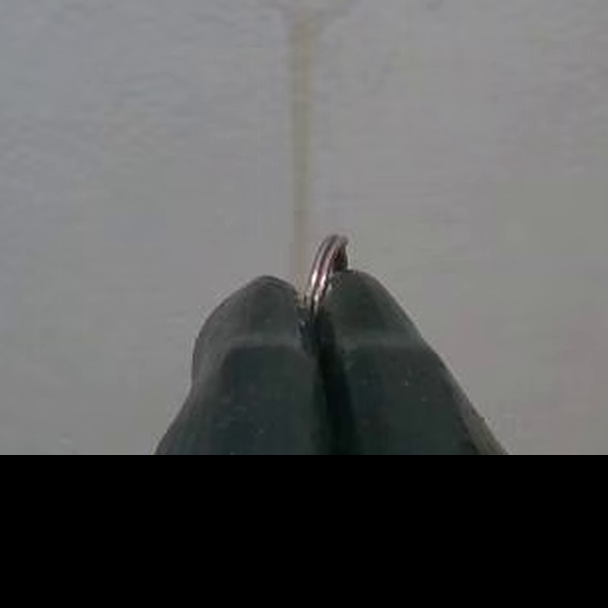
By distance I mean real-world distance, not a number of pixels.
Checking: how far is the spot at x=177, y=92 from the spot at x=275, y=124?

0.048 m.

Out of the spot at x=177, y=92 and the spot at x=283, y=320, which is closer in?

The spot at x=283, y=320.

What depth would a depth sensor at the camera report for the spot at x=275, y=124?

0.385 m.

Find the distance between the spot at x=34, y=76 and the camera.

0.365 m.

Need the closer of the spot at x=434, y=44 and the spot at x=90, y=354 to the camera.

The spot at x=434, y=44.

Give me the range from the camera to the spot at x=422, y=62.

0.378 m.

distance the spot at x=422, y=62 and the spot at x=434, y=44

0.009 m.

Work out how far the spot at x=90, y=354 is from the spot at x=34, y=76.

0.158 m.

